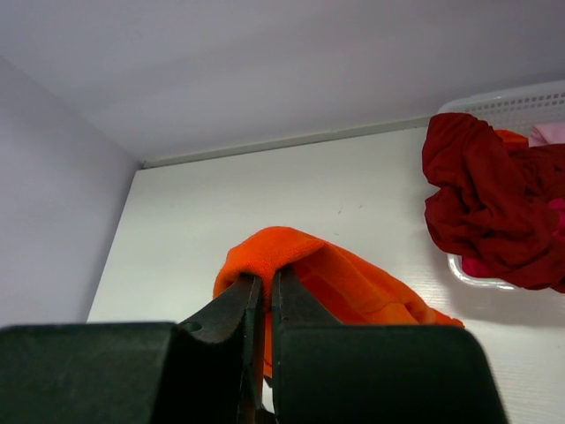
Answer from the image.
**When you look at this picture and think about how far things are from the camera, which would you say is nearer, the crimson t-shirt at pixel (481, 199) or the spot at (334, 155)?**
crimson t-shirt at pixel (481, 199)

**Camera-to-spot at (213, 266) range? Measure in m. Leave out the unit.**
0.805

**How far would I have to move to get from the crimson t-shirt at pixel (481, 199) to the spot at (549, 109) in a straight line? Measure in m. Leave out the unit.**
0.271

